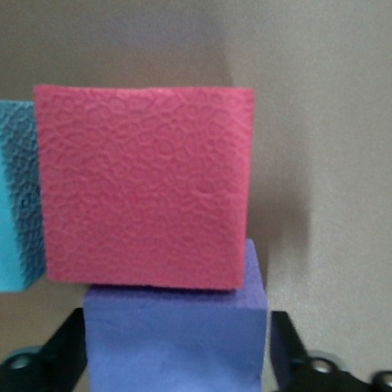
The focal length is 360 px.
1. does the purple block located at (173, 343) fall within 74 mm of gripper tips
yes
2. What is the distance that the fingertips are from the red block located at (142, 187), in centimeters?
approx 9.3 cm
